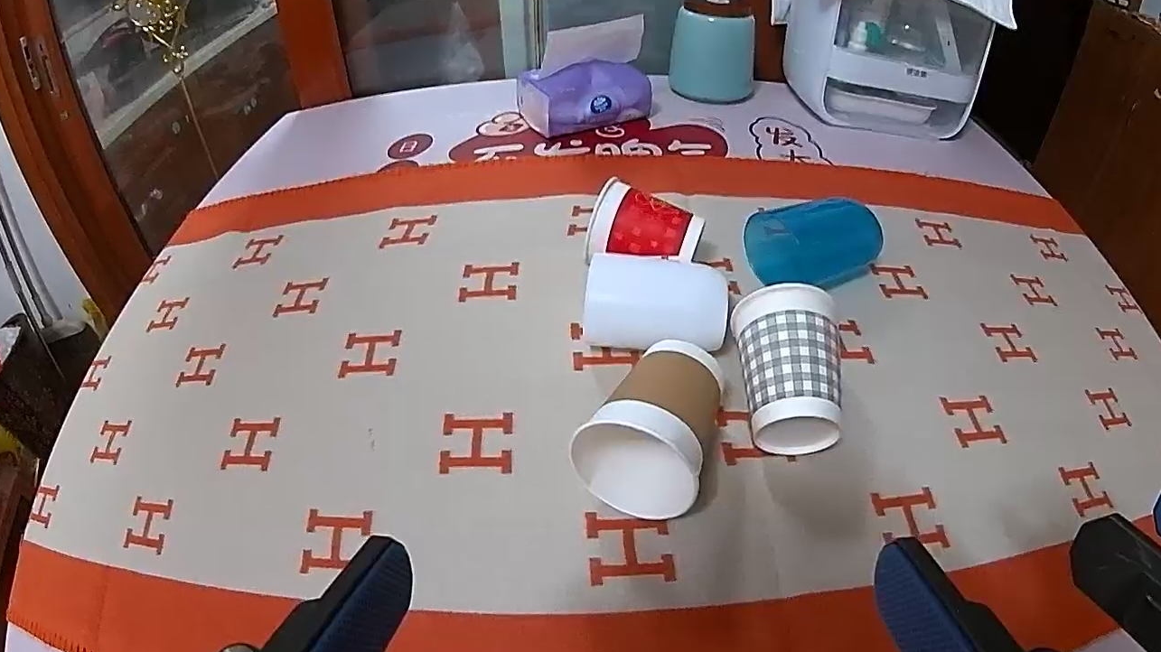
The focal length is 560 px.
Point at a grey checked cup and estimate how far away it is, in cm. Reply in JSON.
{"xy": [790, 365], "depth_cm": 30.9}
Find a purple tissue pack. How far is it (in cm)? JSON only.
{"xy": [582, 94], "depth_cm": 56.4}
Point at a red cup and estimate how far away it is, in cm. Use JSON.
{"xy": [649, 222], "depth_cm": 39.1}
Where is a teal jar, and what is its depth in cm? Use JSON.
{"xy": [713, 48], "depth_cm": 60.0}
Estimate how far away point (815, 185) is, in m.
0.54
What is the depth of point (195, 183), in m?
1.19
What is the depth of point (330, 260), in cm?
44.5
